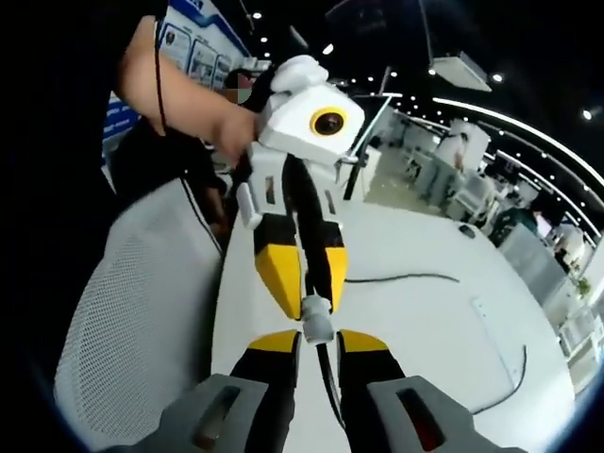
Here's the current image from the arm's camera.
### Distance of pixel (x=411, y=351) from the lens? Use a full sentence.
In this image, the depth of pixel (x=411, y=351) is roughly 26.4 cm.

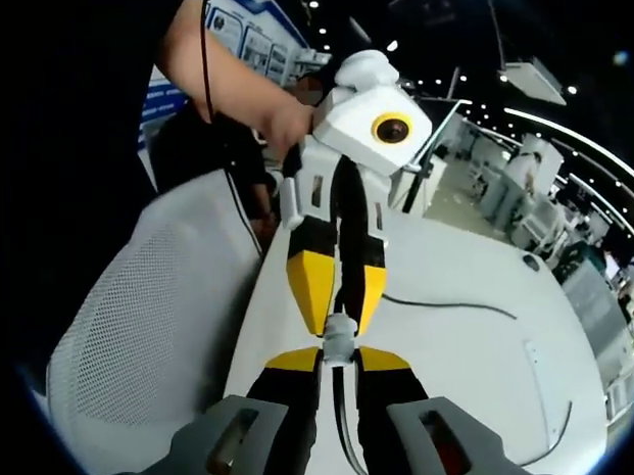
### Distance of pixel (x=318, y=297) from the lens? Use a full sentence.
In this image, the depth of pixel (x=318, y=297) is roughly 11.6 cm.

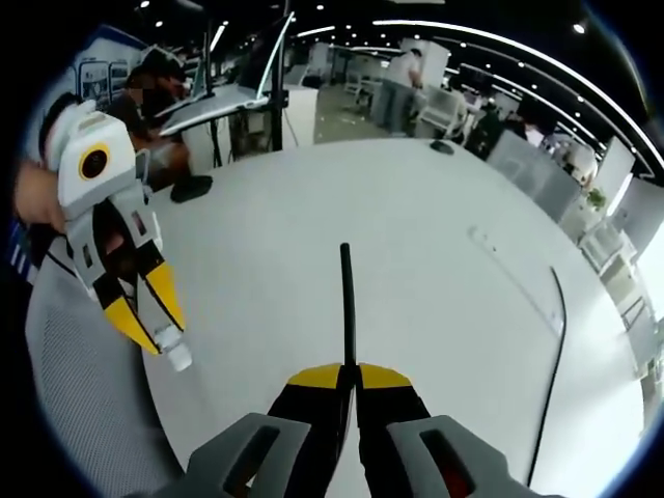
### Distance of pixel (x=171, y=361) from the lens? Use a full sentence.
In this image, the depth of pixel (x=171, y=361) is roughly 10.2 cm.

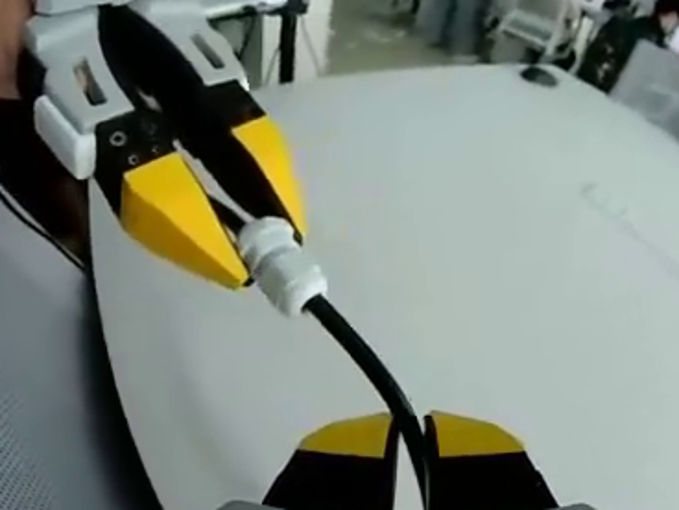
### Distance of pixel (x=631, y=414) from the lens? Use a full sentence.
In this image, the depth of pixel (x=631, y=414) is roughly 23.5 cm.

